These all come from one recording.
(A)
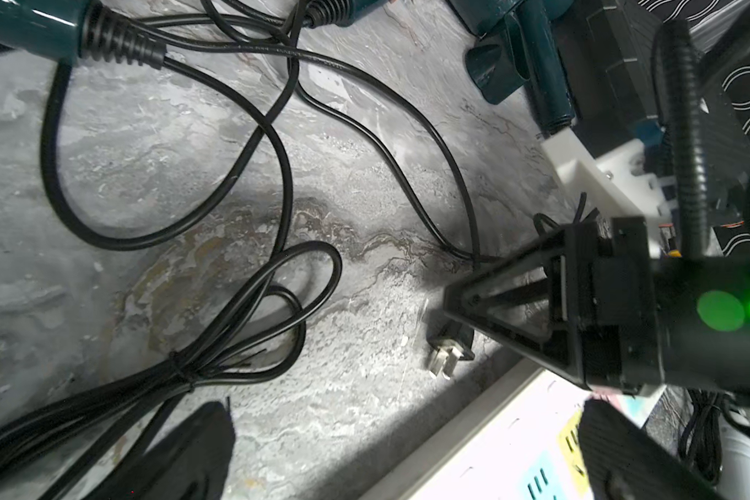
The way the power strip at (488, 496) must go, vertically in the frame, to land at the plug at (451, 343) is up.
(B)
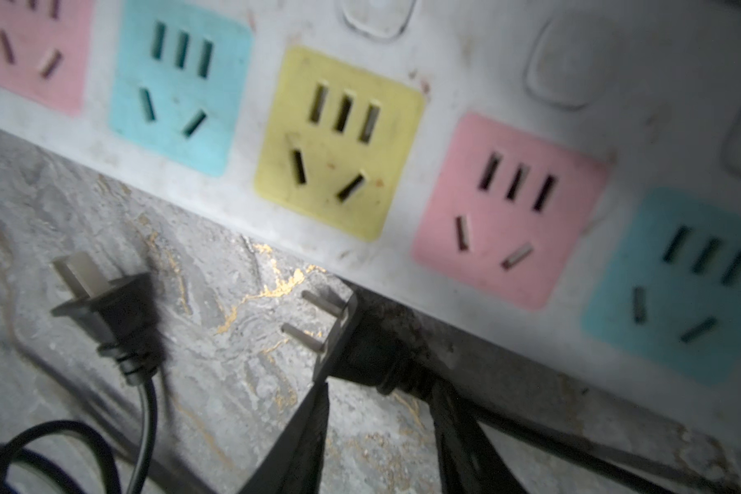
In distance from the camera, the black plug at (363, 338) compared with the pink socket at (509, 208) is farther.
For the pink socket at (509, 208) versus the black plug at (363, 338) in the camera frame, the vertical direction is up.
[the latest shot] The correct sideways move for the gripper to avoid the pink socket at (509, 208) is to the left.
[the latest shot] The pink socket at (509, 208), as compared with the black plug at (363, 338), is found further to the right in the image.
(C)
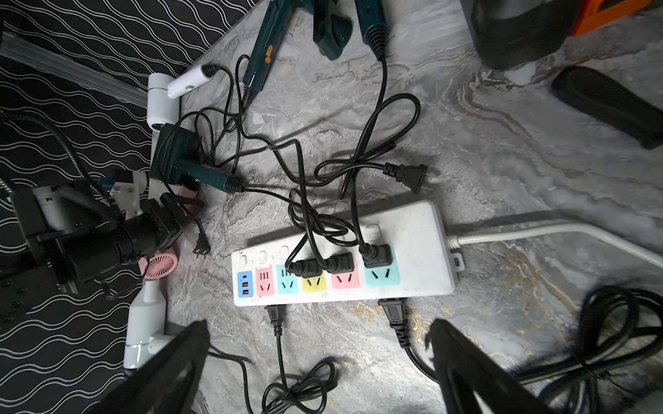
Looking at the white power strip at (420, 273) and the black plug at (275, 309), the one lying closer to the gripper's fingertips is the white power strip.
